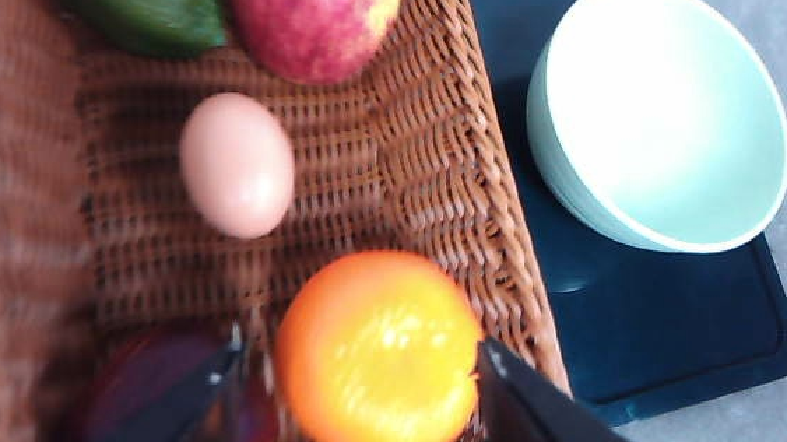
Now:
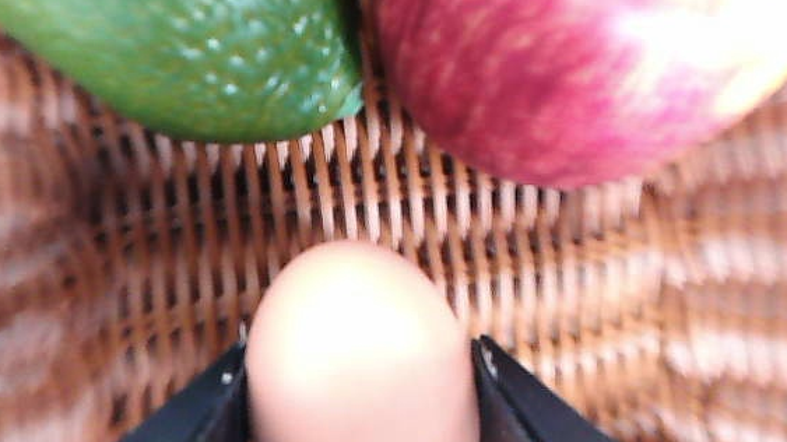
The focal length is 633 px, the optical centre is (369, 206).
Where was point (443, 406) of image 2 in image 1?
[264, 142]
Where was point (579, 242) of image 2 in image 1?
[338, 132]
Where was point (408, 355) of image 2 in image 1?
[248, 120]
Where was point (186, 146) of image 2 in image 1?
[129, 71]
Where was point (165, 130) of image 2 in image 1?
[134, 34]
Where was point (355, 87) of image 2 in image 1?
[223, 28]
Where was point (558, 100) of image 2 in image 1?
[301, 6]
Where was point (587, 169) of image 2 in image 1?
[320, 49]
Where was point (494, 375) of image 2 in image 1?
on the gripper
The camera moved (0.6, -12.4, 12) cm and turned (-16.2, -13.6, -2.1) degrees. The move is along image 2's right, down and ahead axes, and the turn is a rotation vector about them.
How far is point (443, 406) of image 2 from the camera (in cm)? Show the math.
In image 1: (264, 142)
Lens distortion: small
Corrected for the turn = (264, 142) rotated by (16.2, 13.6, 2.1) degrees = (420, -50)
Parallax in y = -50 − 406 = -456 px
Pixels from centre = -50 − 206 = -256 px
Depth = (focal length × move down − pixels from centre × move ahead) ÷ parallax = (633 × (-12.4) − (-256) × 12) ÷ (-456) = (-7849.2 − (-3072)) ÷ (-456) = -4777.2 ÷ (-456) = 10.5 cm
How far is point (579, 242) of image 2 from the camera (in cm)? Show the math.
In image 1: (338, 132)
Lens distortion: small
Corrected for the turn = (338, 132) rotated by (16.2, 13.6, 2.1) degrees = (501, -63)
Parallax in y = -63 − 242 = -305 px
Pixels from centre = -63 − 206 = -269 px
Depth = (focal length × move down − pixels from centre × move ahead) ÷ parallax = (633 × (-12.4) − (-269) × 12) ÷ (-305) = (-7849.2 − (-3228)) ÷ (-305) = -4621.2 ÷ (-305) = 15.2 cm
